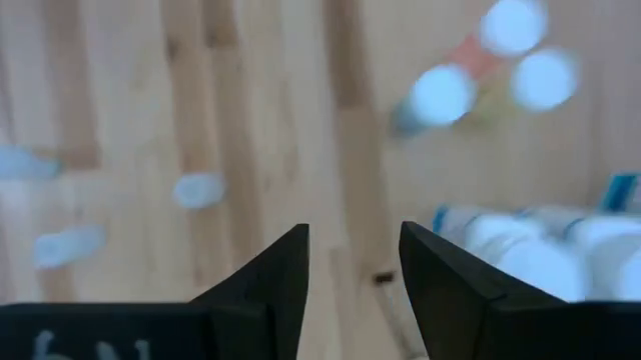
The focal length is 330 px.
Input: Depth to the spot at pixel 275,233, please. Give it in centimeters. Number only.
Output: 36.2
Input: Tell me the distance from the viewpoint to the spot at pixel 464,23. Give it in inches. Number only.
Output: 14.0
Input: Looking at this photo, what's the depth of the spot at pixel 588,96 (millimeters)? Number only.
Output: 357
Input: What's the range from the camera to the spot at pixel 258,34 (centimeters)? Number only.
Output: 35.6
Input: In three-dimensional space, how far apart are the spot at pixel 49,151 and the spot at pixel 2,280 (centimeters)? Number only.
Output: 15.5
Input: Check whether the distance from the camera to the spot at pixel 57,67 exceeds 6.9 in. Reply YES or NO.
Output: YES
